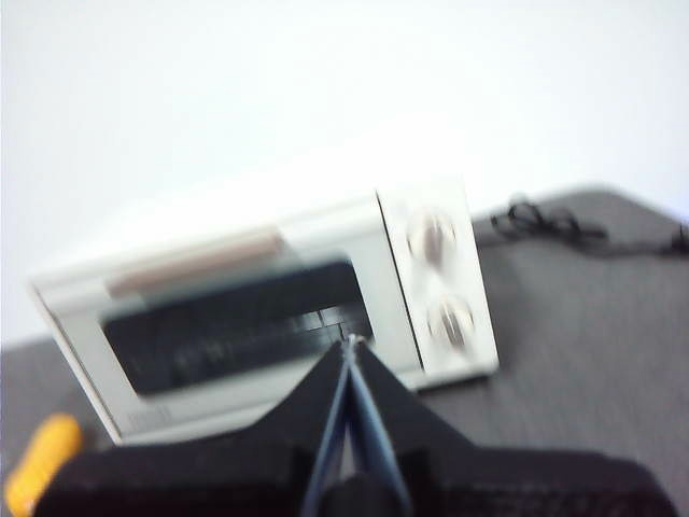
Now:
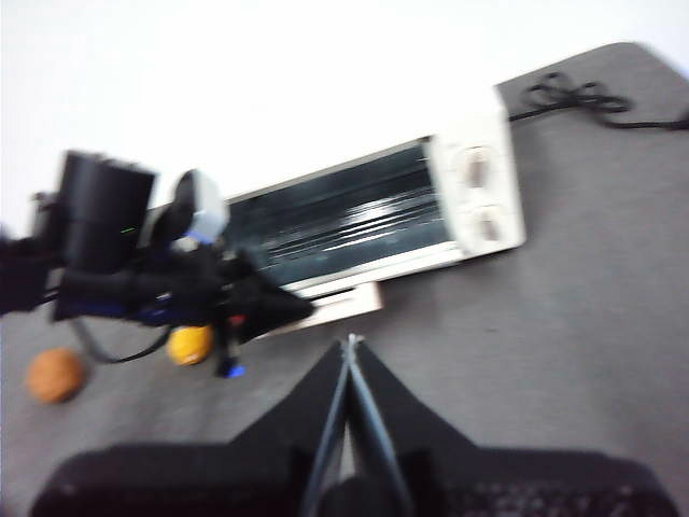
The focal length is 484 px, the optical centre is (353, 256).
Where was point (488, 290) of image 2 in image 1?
[451, 424]
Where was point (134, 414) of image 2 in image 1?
out of view
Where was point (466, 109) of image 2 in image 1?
[420, 170]
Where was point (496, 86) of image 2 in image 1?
[465, 223]
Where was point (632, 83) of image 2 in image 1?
[608, 221]
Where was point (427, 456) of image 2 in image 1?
on the gripper
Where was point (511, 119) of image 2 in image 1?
[481, 248]
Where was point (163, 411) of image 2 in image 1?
out of view
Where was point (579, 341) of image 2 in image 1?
hidden
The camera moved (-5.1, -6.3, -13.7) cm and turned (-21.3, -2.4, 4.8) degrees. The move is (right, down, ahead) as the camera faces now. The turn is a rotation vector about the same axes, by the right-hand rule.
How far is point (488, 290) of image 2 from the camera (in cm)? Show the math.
In image 1: (451, 424)
Lens distortion: small
With the camera's turn undone = (451, 424) rotated by (21.3, 2.4, -4.8) degrees = (473, 229)
Disparity in y = 229 - 290 = -61 px
Pixels from centre = 229 - 256 = -27 px
Depth = (focal length × move down - pixels from centre × move ahead) / disparity = (484 × (-6.3) - (-27) × (-13.7)) / (-61) = (-3049.2 - 369.9) / (-61) = -3419.1 / (-61) = 56.1 cm
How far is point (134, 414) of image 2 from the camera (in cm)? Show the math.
In image 1: out of view, so can't triangulate
Estimated depth ≈ 60.6 cm
